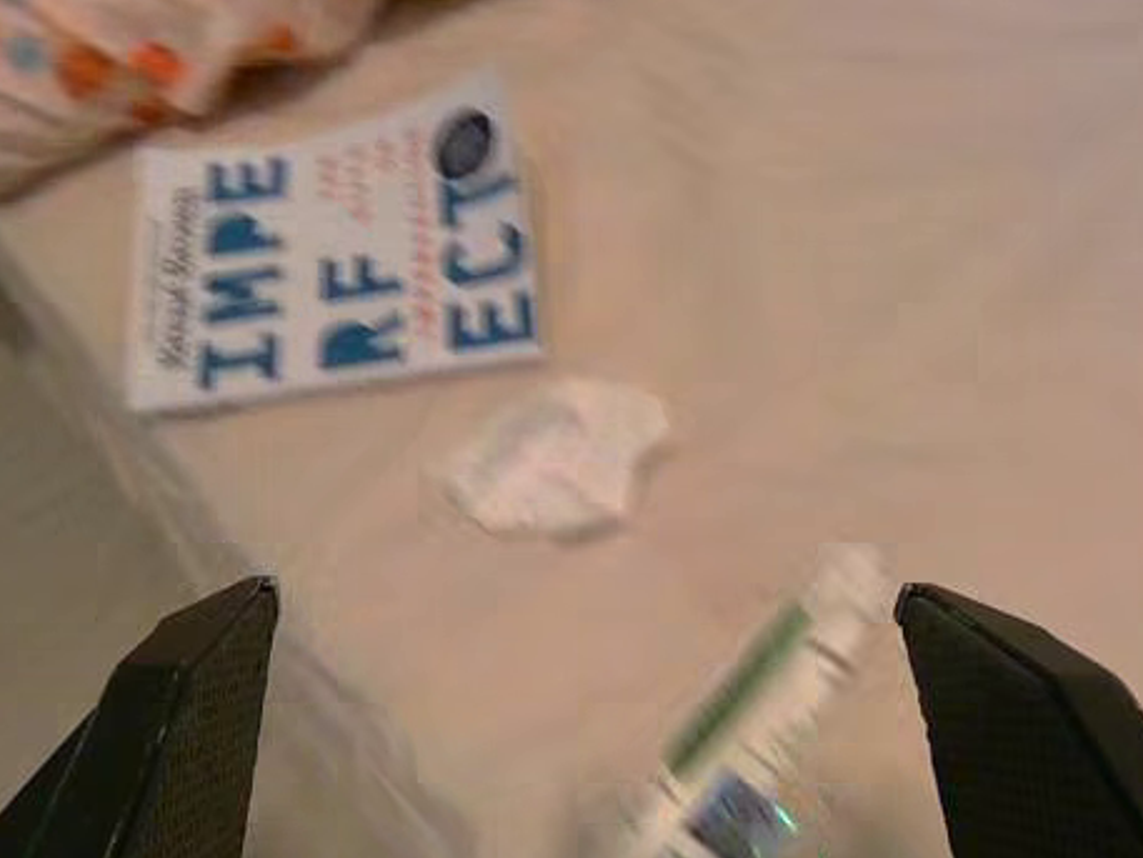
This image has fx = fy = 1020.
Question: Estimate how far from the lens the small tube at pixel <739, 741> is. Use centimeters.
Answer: 30.2 cm

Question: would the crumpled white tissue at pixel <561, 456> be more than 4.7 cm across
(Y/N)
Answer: Y

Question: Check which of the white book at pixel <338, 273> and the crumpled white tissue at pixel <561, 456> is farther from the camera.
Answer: the white book

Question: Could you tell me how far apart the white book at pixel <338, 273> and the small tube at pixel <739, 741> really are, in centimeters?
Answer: 27.2 cm

